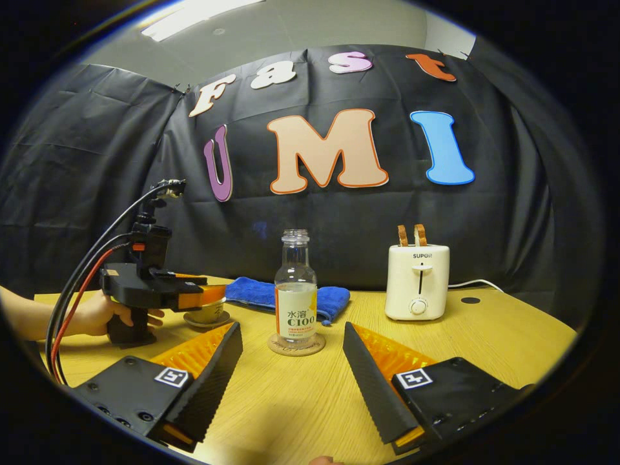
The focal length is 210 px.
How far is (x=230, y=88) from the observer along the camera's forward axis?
0.719 meters

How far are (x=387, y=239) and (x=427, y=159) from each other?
309mm

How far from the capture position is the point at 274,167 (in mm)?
659

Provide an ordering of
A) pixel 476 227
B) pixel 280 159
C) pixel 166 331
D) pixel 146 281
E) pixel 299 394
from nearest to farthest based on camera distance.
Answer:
1. pixel 299 394
2. pixel 146 281
3. pixel 166 331
4. pixel 476 227
5. pixel 280 159

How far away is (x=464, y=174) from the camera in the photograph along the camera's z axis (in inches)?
18.89

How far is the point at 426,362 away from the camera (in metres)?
0.079

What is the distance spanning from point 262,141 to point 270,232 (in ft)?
1.225

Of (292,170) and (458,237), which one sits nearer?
(458,237)

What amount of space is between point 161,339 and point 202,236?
23.67 inches

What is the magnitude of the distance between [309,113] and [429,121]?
416mm

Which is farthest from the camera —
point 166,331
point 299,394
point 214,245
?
point 214,245

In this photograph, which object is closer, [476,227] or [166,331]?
[166,331]

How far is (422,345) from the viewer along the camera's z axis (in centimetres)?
25.4

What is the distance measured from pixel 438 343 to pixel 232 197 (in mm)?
776

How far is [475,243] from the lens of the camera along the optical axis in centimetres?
48.2

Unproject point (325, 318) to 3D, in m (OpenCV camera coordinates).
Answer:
(0.035, 0.202, 0.392)

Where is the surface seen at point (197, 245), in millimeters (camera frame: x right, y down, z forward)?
(-489, 63, 800)

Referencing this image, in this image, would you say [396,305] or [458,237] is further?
[458,237]

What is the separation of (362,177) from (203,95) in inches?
39.82

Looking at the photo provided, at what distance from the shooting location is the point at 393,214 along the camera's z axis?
1.853 feet

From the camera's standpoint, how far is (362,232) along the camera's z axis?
59.8 centimetres

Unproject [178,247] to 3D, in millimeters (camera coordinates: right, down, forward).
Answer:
(-624, 75, 838)

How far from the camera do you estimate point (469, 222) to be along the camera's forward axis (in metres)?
0.485
